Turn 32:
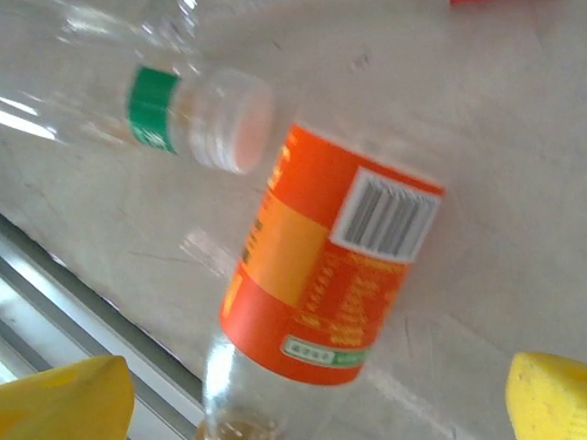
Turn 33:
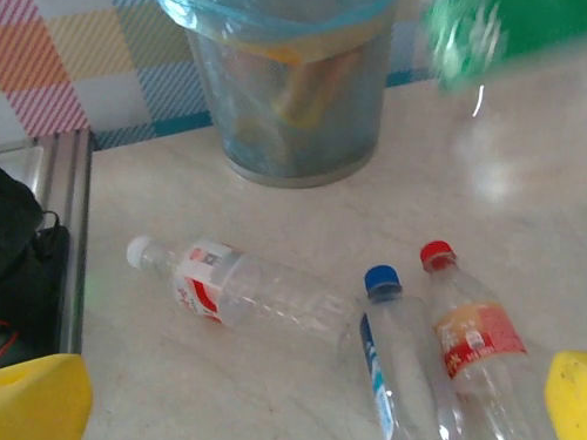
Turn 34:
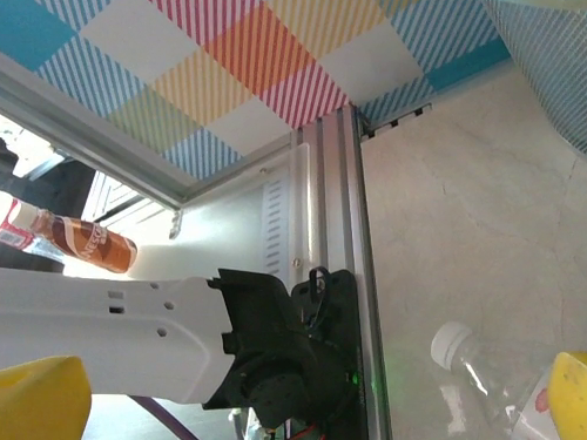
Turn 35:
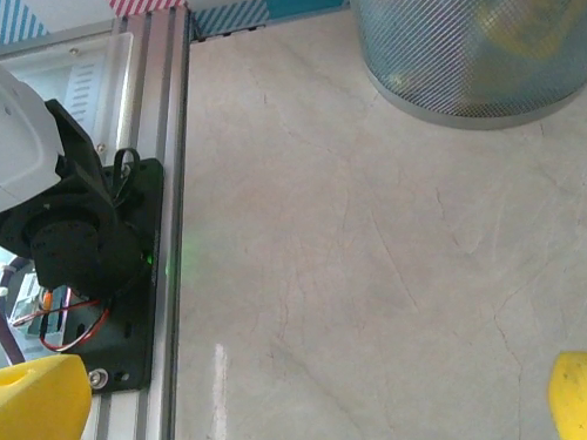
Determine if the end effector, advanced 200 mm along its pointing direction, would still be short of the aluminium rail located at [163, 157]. Yes
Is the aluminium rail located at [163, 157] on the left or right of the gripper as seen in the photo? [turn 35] Left
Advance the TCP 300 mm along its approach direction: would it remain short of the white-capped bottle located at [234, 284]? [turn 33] No
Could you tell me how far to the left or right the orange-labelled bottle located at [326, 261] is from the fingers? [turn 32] Right 3 mm
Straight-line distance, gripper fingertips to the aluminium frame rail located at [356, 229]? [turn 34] 366 mm
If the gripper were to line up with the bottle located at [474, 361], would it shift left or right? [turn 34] Right
